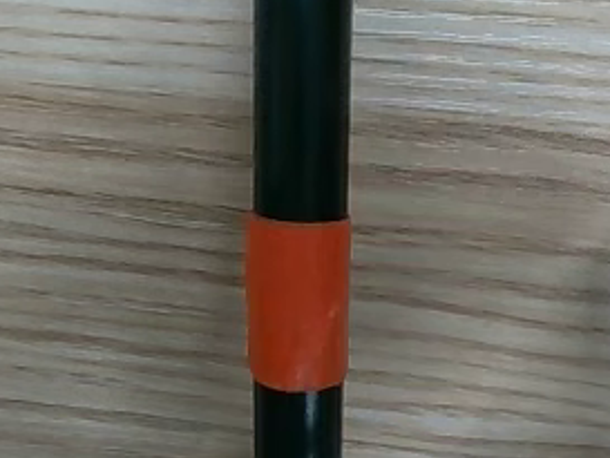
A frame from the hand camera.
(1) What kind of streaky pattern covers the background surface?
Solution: Woodgrain
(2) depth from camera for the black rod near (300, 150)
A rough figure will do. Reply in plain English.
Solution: 10cm, roughly.
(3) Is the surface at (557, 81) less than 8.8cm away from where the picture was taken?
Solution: Nope.
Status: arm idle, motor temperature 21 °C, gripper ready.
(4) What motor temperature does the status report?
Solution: The motor temperature is 21 °C.
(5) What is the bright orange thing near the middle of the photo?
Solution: A band around a black rod
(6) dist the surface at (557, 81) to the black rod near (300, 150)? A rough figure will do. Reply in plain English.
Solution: Roughly 4cm.
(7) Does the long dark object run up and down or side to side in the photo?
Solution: It runs up and down.
